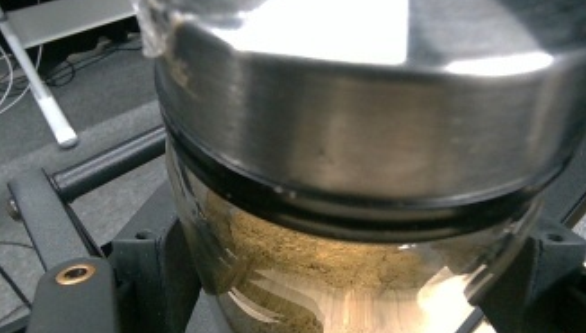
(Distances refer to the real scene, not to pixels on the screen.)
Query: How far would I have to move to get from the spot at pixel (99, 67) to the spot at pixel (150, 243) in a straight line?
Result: 2.10 m.
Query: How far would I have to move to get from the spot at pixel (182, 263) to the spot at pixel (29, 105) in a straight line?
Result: 1.99 m.
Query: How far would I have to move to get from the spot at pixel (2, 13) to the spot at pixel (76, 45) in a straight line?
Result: 0.47 m.
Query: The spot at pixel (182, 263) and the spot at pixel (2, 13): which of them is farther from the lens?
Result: The spot at pixel (2, 13).
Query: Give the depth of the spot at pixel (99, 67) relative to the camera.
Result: 1.89 m.
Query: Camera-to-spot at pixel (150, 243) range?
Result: 0.07 m.
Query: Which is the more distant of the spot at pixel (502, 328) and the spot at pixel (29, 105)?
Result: The spot at pixel (29, 105).
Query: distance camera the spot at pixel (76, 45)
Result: 1.89 m.
